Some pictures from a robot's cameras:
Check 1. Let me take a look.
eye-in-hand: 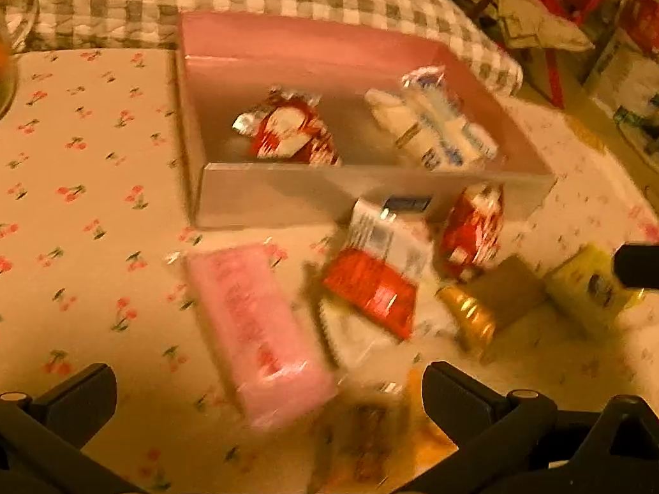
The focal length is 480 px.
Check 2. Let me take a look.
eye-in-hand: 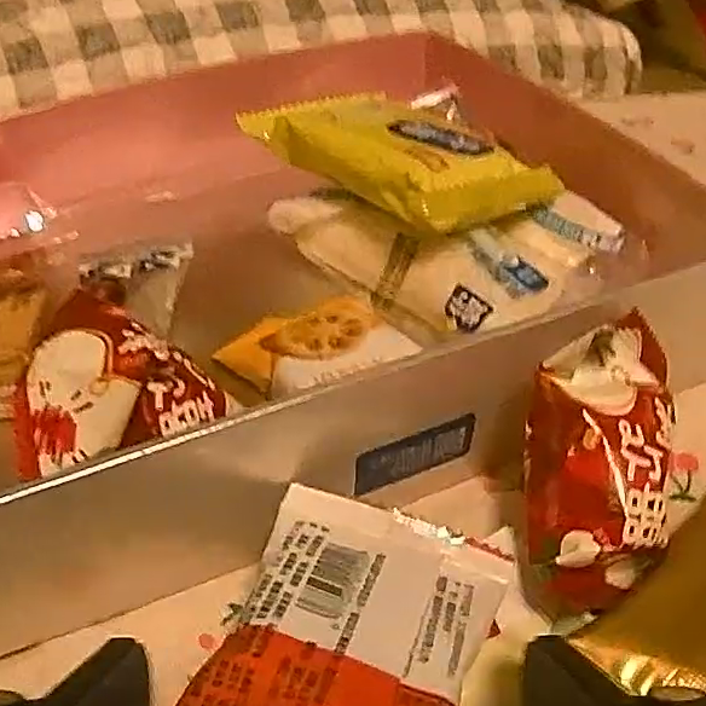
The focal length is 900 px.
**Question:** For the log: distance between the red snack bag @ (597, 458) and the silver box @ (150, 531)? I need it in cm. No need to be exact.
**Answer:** approx. 10cm

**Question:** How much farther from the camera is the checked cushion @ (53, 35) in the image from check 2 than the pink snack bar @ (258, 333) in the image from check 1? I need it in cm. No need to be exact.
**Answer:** 13cm

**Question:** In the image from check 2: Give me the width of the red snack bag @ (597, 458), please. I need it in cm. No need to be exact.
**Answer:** approx. 3cm

